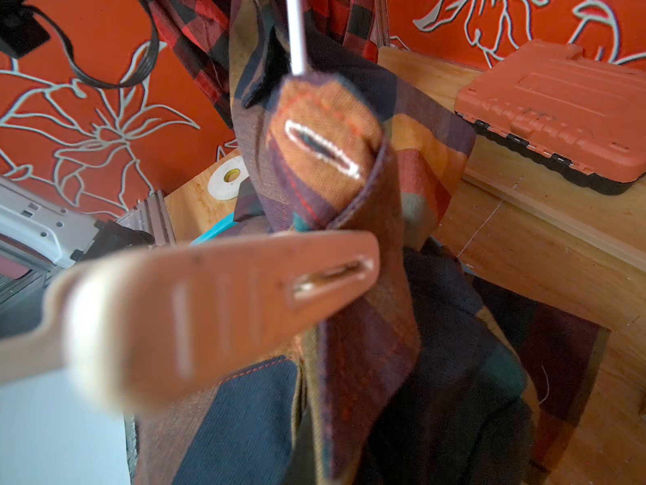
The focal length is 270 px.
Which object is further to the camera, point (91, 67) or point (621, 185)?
point (91, 67)

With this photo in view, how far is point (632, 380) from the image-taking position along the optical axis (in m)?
0.25

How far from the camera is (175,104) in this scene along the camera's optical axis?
24.62 inches

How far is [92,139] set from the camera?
588 mm

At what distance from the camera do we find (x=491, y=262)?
34.6cm

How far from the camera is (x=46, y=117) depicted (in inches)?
21.05

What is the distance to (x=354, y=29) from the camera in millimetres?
446

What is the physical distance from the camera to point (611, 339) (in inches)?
10.51

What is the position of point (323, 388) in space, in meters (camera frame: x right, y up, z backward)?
(0.000, -0.032, -0.065)

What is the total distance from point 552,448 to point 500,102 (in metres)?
0.43

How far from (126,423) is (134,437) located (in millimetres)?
32

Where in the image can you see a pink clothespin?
(220, 302)

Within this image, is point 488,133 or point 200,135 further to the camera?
point 200,135

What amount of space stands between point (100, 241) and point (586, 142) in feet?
2.13

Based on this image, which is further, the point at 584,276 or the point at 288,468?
the point at 584,276

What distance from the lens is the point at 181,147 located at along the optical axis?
683mm

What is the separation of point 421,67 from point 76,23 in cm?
69.4

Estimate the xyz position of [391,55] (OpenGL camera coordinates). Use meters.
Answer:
(0.186, 0.474, -0.721)
